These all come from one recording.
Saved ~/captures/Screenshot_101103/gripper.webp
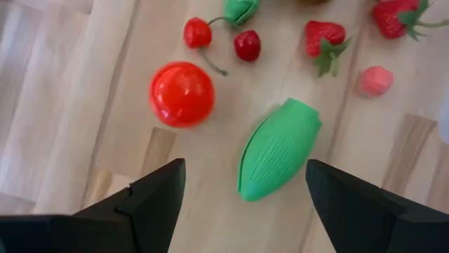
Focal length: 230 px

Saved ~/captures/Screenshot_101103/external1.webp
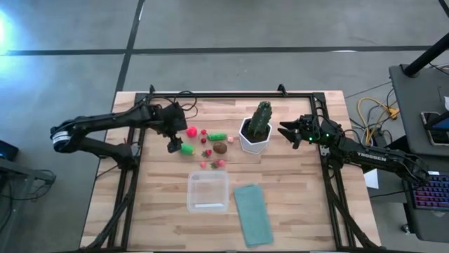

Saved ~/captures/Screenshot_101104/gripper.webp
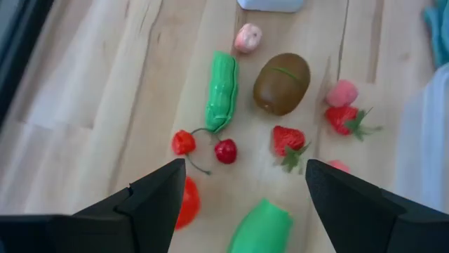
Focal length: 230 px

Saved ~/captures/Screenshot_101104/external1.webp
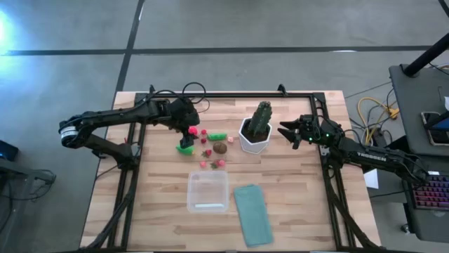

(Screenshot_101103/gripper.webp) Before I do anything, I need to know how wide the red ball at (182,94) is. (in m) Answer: around 0.051 metres
